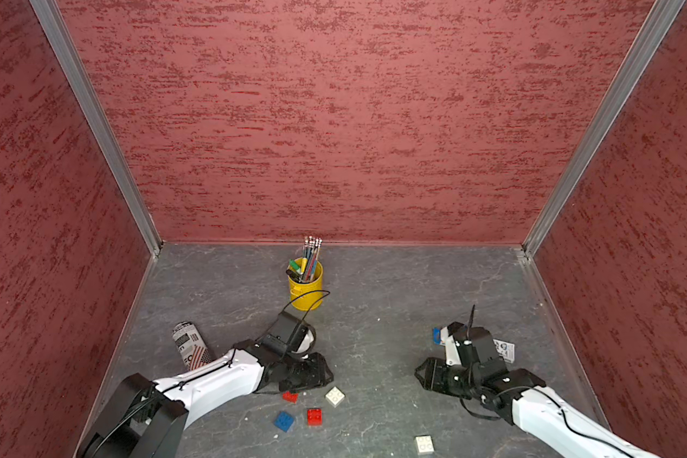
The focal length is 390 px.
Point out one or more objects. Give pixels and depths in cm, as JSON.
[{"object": "blue small lego brick", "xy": [283, 420], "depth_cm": 87.3}, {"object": "pens bundle in cup", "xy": [302, 270], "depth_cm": 101.8}, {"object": "small striped can", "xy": [192, 348], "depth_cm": 96.2}, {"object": "yellow pen cup", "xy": [306, 297], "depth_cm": 102.1}]
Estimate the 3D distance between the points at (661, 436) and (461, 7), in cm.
93.8
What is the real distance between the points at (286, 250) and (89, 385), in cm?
63.0
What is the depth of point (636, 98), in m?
0.854
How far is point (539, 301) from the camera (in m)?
1.147
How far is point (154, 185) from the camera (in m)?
1.099
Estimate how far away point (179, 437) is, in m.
0.468
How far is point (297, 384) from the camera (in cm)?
78.7
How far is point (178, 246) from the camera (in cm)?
123.1
